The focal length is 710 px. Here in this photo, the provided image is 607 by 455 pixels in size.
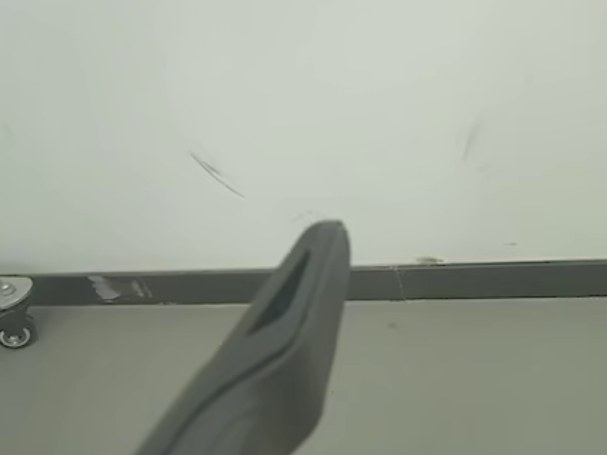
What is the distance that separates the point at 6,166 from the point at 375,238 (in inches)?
15.24

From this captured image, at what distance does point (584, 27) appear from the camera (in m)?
0.49

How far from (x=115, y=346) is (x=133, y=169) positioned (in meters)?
0.20

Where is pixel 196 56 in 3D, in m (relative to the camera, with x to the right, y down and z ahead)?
(-0.087, -0.144, 0.629)

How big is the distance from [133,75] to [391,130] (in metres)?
0.23

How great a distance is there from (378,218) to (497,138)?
15.0 centimetres

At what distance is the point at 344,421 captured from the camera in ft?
2.08

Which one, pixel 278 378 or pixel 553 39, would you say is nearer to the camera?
pixel 278 378

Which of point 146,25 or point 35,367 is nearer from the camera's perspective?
point 146,25

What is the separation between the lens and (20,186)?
31.82 inches

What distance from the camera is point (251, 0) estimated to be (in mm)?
575

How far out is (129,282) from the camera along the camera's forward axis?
856 millimetres

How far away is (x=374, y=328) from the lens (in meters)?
0.71

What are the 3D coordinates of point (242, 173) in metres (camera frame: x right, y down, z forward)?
(-0.054, -0.050, 0.697)

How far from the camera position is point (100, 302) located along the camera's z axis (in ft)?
2.93

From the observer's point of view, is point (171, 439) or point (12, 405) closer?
point (171, 439)

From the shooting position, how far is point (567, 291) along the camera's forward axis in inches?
25.88

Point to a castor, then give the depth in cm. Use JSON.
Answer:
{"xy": [2, 326], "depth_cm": 85.6}
